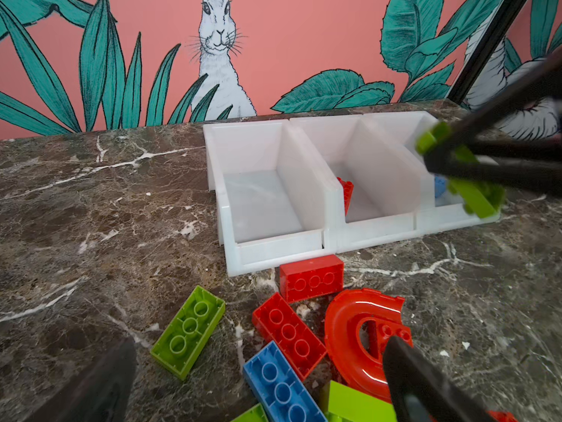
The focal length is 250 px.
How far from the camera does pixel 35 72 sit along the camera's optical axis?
1.151 ft

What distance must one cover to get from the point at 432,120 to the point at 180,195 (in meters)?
0.400

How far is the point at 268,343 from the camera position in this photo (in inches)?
9.15

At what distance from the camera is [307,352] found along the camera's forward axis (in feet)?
0.721

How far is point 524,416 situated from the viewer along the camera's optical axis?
9.49 inches

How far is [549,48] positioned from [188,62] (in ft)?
2.480

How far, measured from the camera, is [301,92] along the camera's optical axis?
567 millimetres

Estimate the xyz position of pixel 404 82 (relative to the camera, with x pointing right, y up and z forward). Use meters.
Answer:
(0.311, 0.305, 0.673)

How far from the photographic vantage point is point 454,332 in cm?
28.0

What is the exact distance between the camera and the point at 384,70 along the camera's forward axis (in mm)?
622

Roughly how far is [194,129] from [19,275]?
312mm

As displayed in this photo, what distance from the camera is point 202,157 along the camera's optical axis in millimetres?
400

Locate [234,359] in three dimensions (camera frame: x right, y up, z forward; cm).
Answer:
(-4.2, -12.3, 22.6)

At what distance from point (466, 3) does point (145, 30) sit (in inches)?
26.76

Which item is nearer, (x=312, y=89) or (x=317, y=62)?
(x=317, y=62)

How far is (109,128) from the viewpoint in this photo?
44.6cm

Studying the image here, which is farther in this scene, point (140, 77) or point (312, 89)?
point (312, 89)

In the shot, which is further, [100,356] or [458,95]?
[458,95]

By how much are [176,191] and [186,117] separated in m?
0.218

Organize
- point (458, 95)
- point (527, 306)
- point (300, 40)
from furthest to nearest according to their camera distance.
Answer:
point (458, 95) > point (300, 40) > point (527, 306)

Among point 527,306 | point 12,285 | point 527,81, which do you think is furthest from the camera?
point 527,306

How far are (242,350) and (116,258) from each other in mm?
166

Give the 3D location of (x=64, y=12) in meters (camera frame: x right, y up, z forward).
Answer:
(-0.307, 0.263, 0.325)
